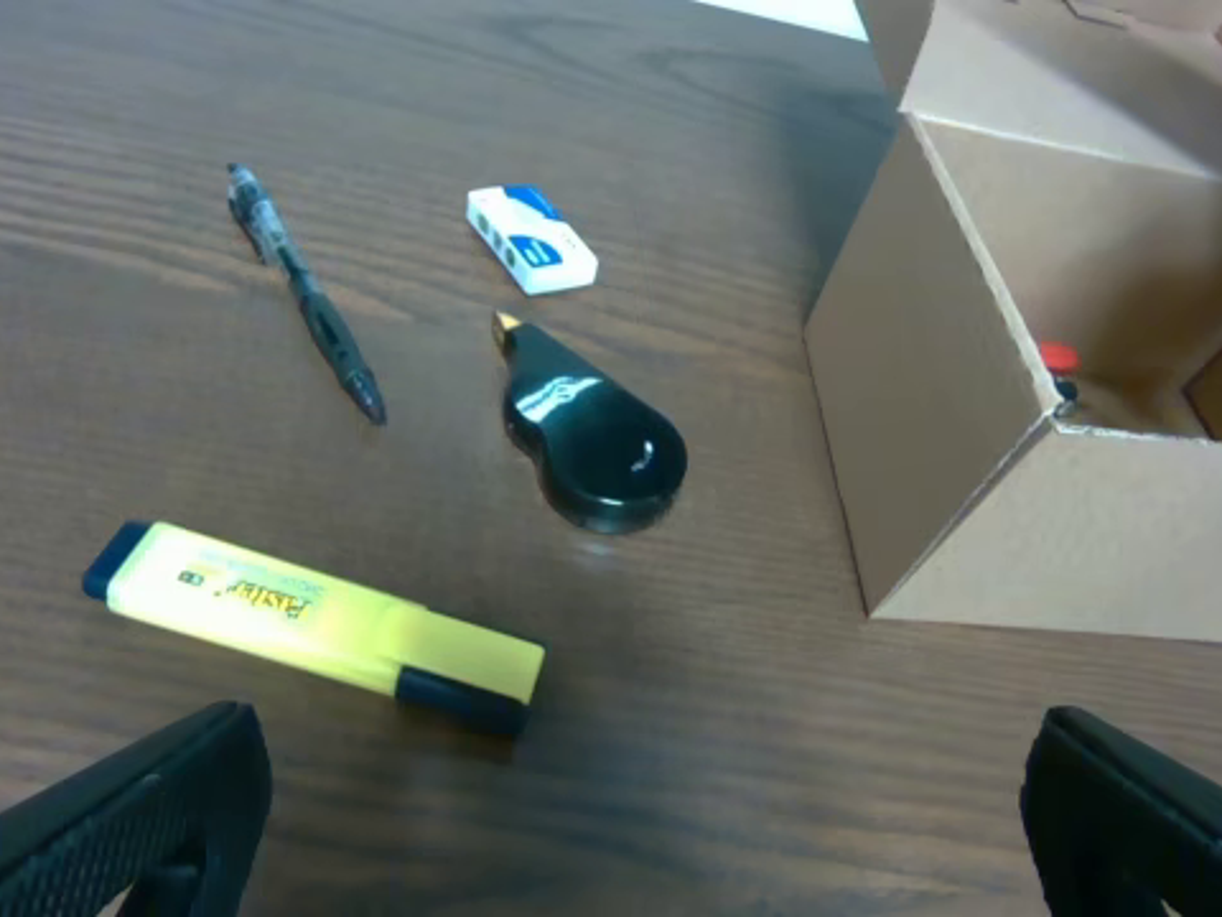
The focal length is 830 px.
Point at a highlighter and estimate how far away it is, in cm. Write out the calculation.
Location: (171, 576)
Edge pixels: (101, 555), (531, 692)
Apparent size = √((531 - 101)² + (692 - 555)²) = 451 px
Real size ≈ 11.4 cm
Depth = focal length × real size / apparent size = 830 × 11.4 / 451 = 21.0 cm
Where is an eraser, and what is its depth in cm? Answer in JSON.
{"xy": [540, 250], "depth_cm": 31.5}
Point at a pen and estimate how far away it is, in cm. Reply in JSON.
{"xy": [253, 207], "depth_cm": 30.7}
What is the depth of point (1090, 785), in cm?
8.4
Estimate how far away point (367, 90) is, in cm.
38.9
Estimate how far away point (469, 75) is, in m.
0.419
